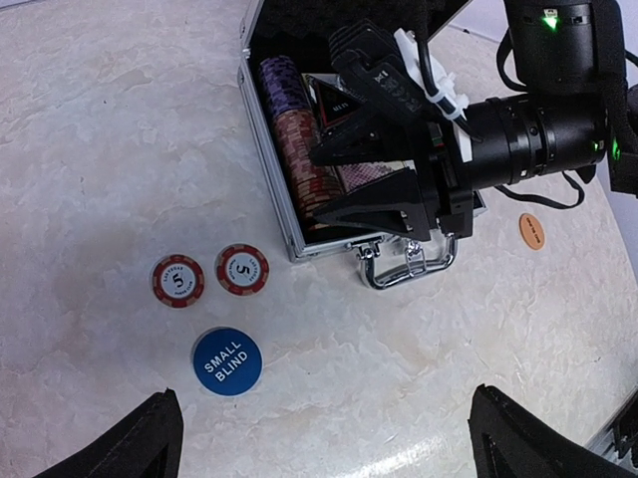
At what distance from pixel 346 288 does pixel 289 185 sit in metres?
0.095

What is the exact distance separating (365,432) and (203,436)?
4.82 inches

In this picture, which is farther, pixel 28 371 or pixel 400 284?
pixel 400 284

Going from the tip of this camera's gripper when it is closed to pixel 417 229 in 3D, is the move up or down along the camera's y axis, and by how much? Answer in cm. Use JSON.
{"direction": "up", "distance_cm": 5.7}

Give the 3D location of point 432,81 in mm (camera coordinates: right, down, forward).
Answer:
(49, -69, 138)

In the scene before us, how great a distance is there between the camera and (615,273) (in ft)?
1.478

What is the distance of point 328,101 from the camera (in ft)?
1.015

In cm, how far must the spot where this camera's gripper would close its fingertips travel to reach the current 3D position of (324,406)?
16.8

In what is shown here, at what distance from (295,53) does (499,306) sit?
334mm

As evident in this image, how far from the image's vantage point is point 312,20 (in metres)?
0.297

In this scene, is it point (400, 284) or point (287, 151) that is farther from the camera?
point (400, 284)

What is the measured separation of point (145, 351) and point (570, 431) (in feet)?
1.525

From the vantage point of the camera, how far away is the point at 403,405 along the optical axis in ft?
0.864

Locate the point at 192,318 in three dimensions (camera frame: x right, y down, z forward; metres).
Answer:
(-0.092, 0.057, 0.239)

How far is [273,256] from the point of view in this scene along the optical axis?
276 mm

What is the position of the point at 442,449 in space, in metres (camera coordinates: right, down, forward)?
(0.107, 0.184, 0.258)

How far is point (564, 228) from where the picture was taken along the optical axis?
428 mm

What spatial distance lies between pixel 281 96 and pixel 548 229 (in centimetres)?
38.3

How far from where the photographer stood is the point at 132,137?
0.272 m

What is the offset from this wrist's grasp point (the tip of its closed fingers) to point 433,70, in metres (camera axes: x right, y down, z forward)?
(0.050, -0.127, 0.046)

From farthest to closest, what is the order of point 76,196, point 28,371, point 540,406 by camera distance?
point 540,406 → point 76,196 → point 28,371

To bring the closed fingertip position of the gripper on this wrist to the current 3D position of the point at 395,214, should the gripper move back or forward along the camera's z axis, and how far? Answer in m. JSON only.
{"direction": "forward", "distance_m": 0.129}

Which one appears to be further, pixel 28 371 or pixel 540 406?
pixel 540 406

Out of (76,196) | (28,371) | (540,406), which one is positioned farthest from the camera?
(540,406)

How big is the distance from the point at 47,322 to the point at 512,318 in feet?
1.408

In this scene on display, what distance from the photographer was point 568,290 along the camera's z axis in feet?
1.262

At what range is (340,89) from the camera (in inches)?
12.83
